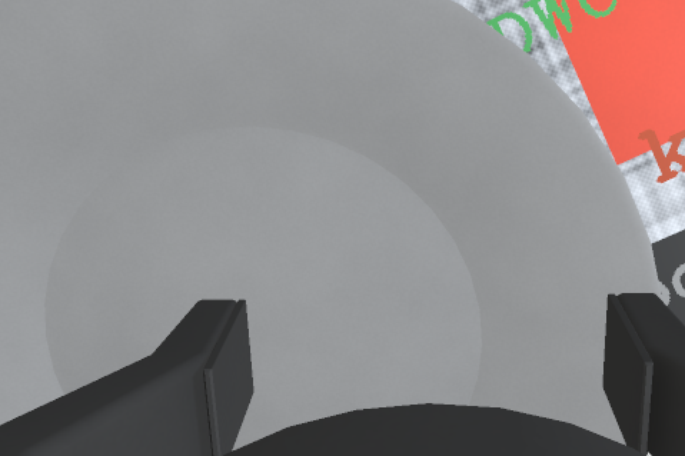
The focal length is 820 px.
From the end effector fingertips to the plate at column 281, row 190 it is 0.091 meters.
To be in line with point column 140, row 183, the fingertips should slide 0.072 meters left.
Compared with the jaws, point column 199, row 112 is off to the left.
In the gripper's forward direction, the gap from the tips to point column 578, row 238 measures 0.070 meters.
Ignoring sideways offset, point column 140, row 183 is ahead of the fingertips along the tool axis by 0.084 meters.
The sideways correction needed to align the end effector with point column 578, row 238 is 0.037 meters right.
